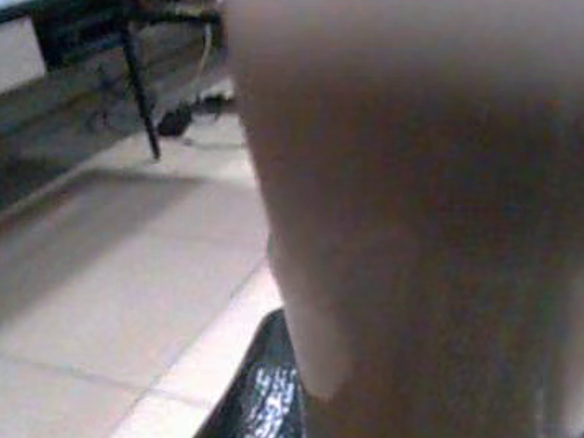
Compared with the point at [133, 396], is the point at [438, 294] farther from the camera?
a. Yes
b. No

b

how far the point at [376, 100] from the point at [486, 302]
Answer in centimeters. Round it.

2 cm

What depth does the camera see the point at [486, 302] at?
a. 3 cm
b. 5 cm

b

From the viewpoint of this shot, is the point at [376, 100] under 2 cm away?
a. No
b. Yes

a

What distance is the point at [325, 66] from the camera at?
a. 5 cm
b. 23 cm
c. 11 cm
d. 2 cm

a

